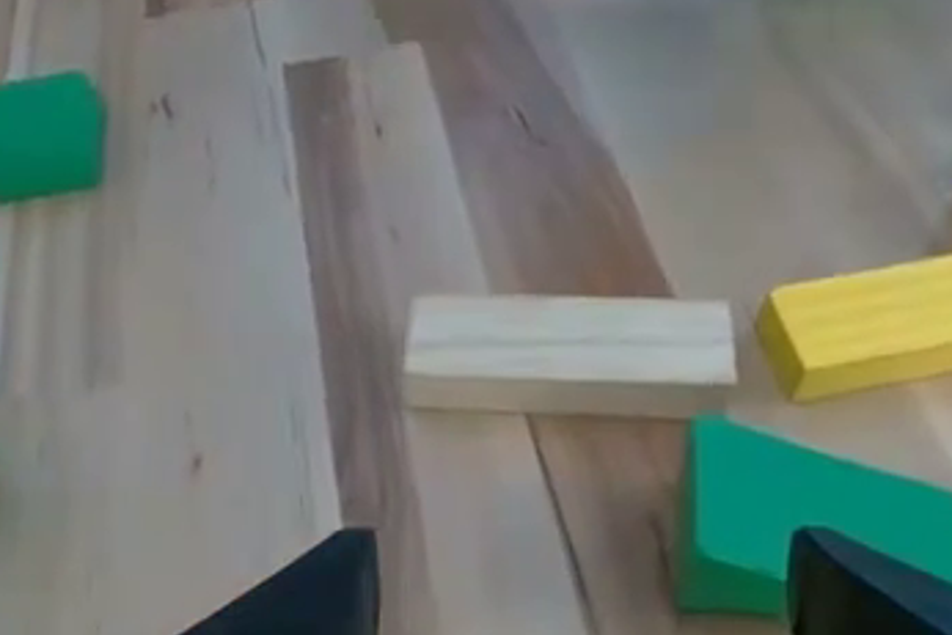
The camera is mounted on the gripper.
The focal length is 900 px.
Query: In a mirror-image copy of this picture, where would the yellow bar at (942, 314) be relative to the green bar block at (763, 487): left or right?
Result: left
Query: To tow the yellow bar toward the nearer side edge of the picture, do you pull it right?
Result: yes
Query: To keep the green bar block at (763, 487) in the shot while discarding one half, right or left, which half goes?
Result: left
